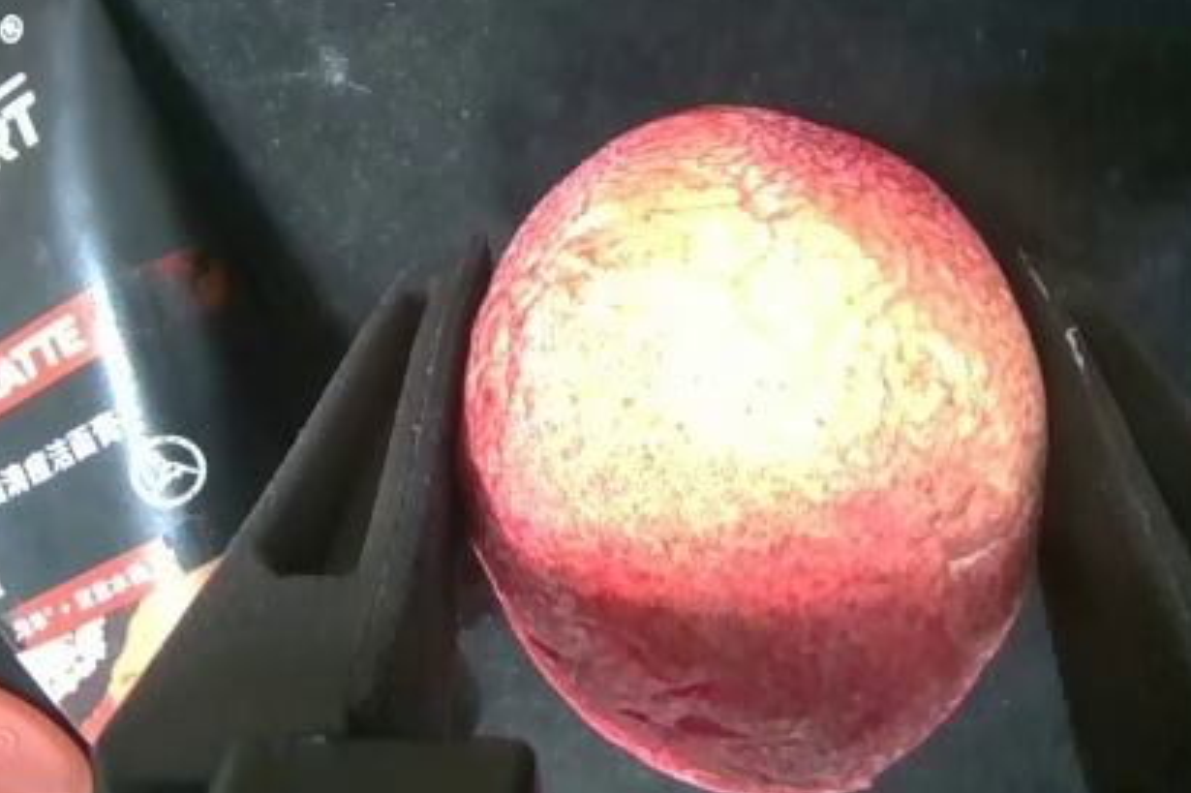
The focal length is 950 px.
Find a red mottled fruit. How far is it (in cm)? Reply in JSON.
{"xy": [753, 445], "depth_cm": 9.0}
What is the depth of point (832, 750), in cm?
9.8
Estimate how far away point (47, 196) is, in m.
0.116
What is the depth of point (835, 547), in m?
0.090
